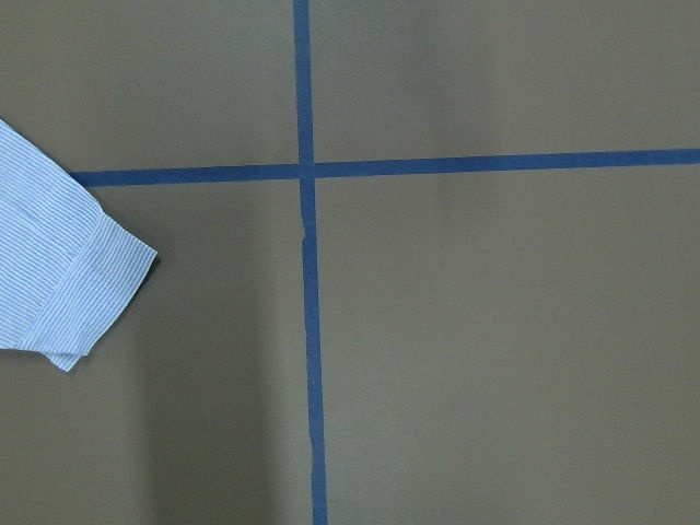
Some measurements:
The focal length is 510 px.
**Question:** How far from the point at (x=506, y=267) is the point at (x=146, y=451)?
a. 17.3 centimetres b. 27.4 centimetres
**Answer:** b. 27.4 centimetres

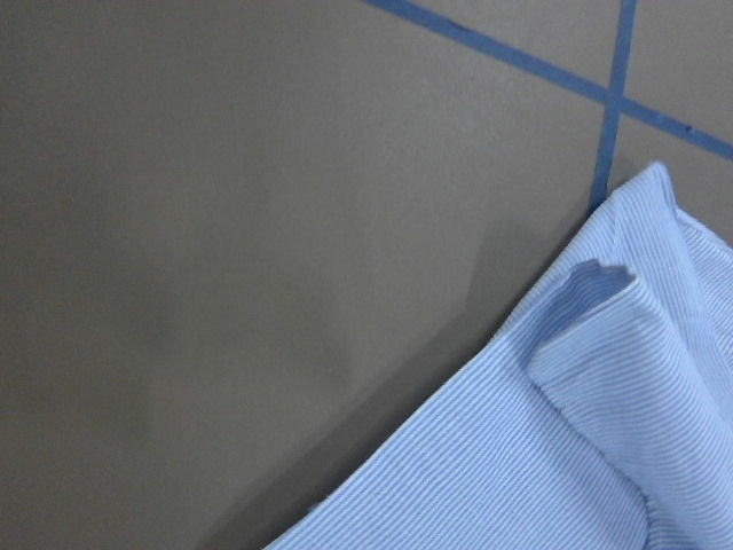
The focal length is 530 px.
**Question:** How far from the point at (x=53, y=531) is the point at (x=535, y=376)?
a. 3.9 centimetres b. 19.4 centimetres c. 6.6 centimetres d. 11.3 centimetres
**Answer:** b. 19.4 centimetres

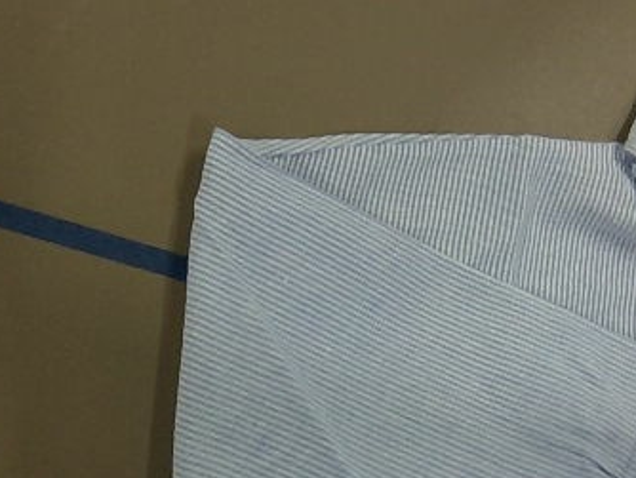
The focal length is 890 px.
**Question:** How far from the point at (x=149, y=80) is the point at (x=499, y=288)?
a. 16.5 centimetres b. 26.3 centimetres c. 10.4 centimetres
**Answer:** a. 16.5 centimetres

